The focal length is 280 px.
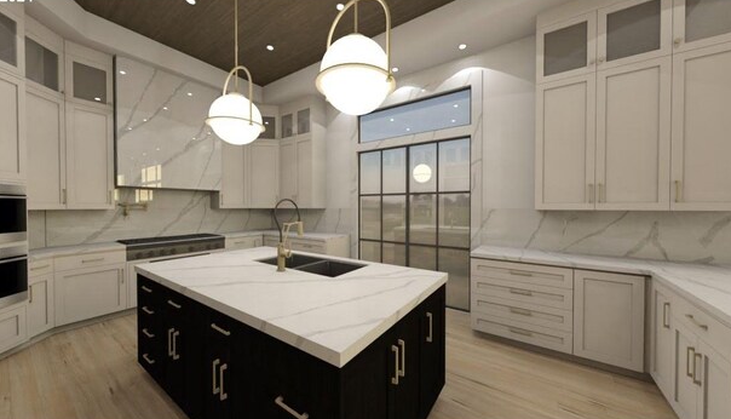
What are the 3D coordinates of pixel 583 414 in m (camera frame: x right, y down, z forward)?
(1.33, 1.25, 1.73)

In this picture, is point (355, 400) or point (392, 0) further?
point (392, 0)

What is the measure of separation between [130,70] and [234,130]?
8.83 feet

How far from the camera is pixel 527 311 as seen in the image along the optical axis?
2.43m

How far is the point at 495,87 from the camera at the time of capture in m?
3.09

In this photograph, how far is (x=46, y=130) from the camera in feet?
9.09

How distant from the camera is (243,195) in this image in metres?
4.64

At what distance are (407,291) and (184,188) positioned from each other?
3734mm

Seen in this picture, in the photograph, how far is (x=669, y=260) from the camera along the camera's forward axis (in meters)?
2.29

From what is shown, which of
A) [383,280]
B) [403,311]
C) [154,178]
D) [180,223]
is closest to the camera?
[403,311]

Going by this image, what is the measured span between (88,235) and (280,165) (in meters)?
2.60

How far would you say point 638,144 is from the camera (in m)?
2.18

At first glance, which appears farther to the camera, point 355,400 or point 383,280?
point 383,280

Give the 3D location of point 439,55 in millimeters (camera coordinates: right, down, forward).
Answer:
(854, -1772, 3231)

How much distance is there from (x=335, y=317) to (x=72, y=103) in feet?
12.6

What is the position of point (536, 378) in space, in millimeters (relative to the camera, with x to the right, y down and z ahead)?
(1258, 1238, 2087)

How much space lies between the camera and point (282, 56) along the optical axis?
3.78 m

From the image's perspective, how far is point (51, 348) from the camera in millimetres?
2488

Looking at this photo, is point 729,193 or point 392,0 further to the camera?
point 392,0

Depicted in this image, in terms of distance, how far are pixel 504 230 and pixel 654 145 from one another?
4.45 feet

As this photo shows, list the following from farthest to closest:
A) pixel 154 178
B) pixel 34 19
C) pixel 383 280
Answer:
pixel 154 178 → pixel 34 19 → pixel 383 280

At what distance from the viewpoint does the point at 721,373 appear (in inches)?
50.3

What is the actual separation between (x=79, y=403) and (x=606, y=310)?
12.0 feet
